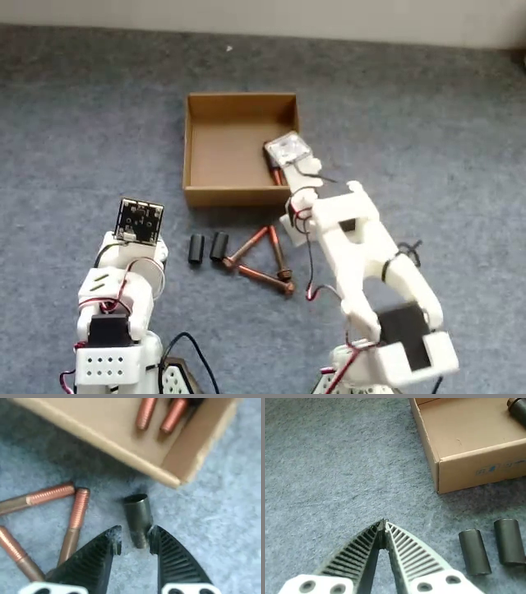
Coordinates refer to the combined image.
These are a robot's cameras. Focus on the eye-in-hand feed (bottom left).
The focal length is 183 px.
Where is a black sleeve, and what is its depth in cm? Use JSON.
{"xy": [137, 516], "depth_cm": 11.8}
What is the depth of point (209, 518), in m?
0.138
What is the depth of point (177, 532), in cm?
13.9
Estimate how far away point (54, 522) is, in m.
0.134
